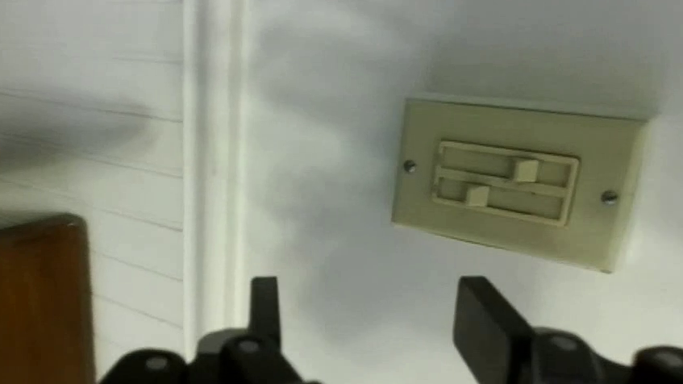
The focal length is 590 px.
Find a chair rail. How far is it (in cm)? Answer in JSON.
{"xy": [214, 149], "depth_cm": 43.4}
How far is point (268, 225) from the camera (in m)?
0.439
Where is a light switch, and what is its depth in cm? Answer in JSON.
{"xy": [521, 183], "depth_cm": 28.7}
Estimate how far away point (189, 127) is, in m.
0.443
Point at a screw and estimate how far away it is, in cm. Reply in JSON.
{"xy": [610, 197], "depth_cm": 27.0}
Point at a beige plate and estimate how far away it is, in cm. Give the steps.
Pixel: (591, 230)
Endpoints: (507, 250), (526, 108)
Span in the image = √((526 − 507)² + (250 − 108)²) = 143 px
Actual span ≈ 7.0 cm
Distance from the camera = focal length × actual span / span in the image = 590 × 7.0 / 143 = 28.9 cm
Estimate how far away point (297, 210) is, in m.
0.421
